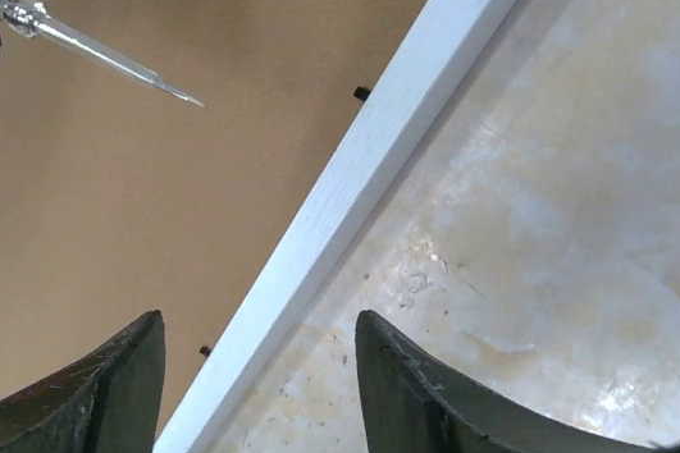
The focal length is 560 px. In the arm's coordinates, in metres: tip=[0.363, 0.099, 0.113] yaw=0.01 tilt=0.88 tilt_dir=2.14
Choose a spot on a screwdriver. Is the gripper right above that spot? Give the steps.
Screwdriver: pixel (5, 5)
Where the gripper would land: (389, 264)
Gap right in the picture ≈ -0.104 m
Gap up in the picture ≈ 0.094 m
Picture right, in the arm's axes = (cos(yaw), sin(yaw)) = (cos(0.01), sin(0.01)) = (1.000, 0.010)
Picture up, in the arm's axes = (-sin(yaw), cos(yaw)) = (-0.010, 1.000)
Move = gap right × picture right + gap up × picture up = -0.104 × (1.000, 0.010) + 0.094 × (-0.010, 1.000) = (-0.105, 0.093) m
Goal = tip + move = (0.363, 0.099) + (-0.105, 0.093) = (0.258, 0.192) m
Distance to move = √((-0.105)² + 0.093²) = 0.140 m
Lined up (within 0.02 m)? 0.140 ≥ 0.02, so no
